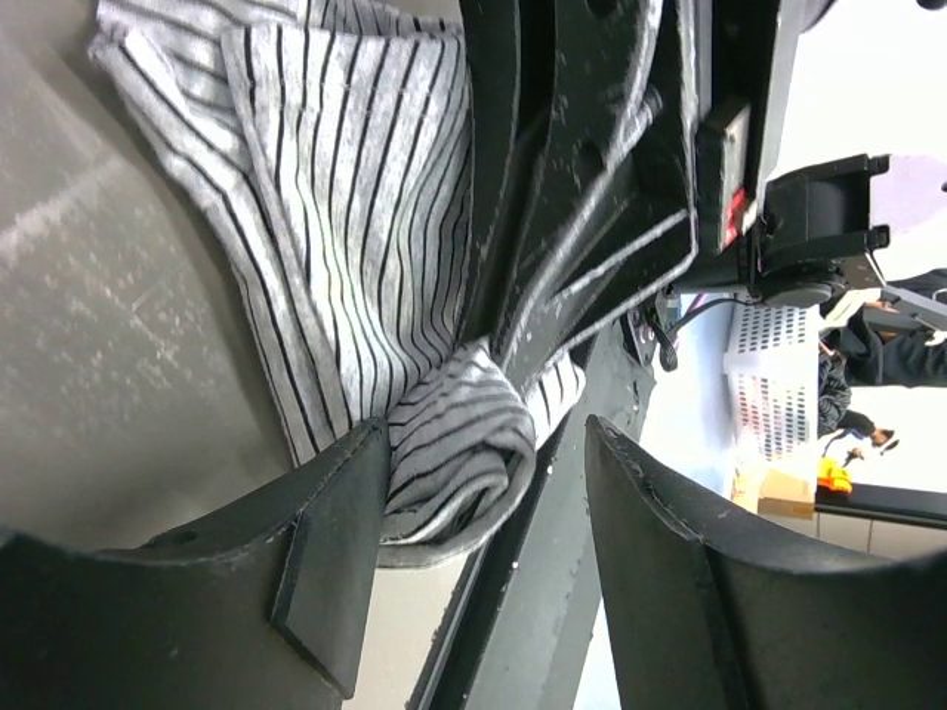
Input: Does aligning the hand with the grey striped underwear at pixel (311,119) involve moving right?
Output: Nope
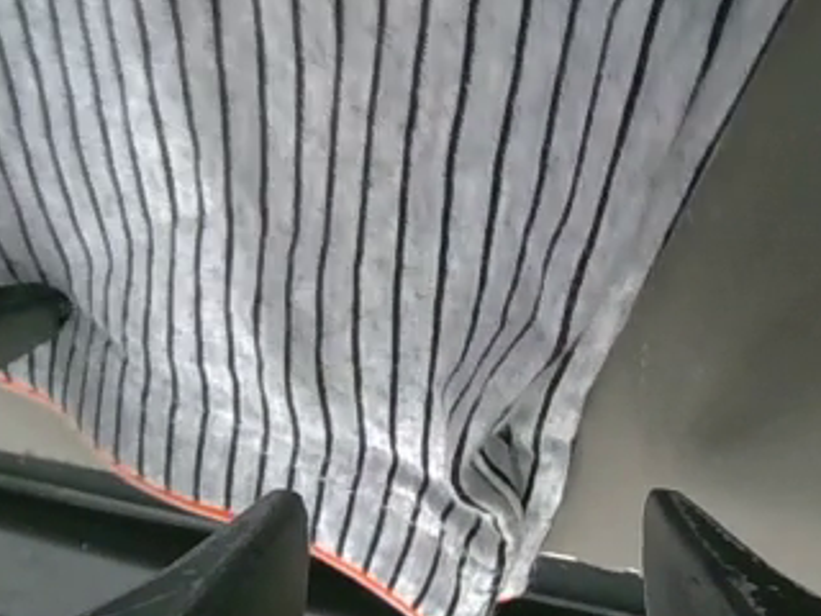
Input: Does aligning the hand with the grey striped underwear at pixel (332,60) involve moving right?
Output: Nope
